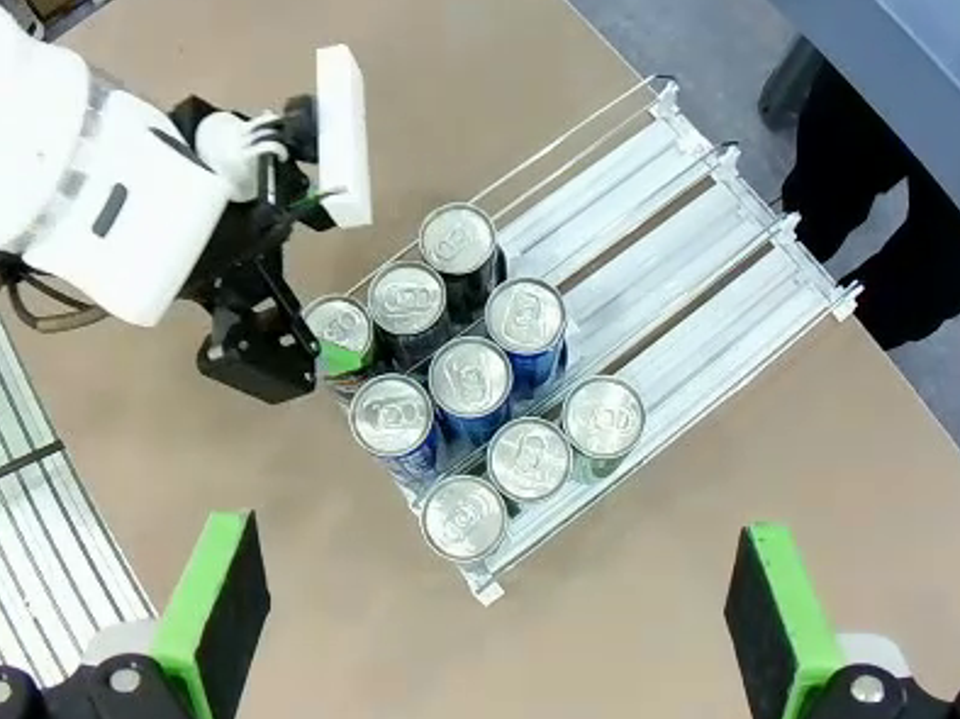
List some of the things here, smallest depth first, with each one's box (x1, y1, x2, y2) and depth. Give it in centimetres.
- soda can: [419, 475, 507, 563], 50.5 cm
- soda can: [487, 417, 573, 502], 51.5 cm
- soda can: [560, 378, 646, 480], 52.1 cm
- soda can: [348, 375, 441, 487], 52.7 cm
- soda can: [429, 336, 512, 448], 53.3 cm
- soda can: [485, 278, 568, 397], 54.6 cm
- soda can: [305, 297, 375, 402], 56.3 cm
- soda can: [368, 263, 448, 370], 56.8 cm
- soda can: [419, 202, 504, 324], 58.4 cm
- metal can rack: [458, 78, 858, 604], 69.0 cm

